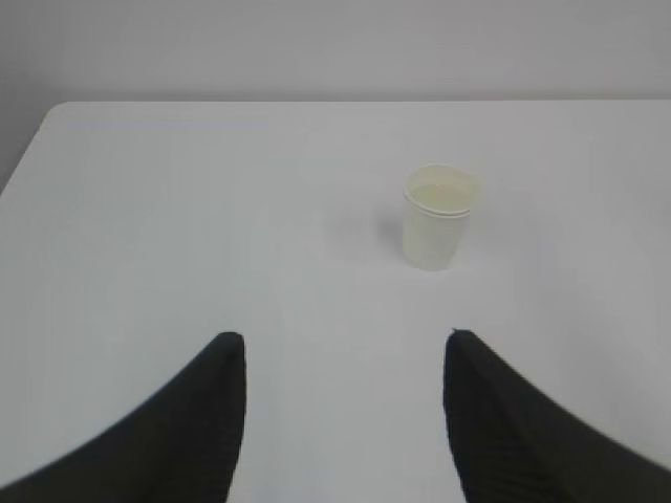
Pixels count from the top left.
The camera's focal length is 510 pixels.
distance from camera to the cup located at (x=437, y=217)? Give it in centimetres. ~45.0 cm
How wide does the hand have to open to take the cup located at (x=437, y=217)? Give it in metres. ~0.056 m
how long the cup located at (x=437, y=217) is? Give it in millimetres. ~101 mm
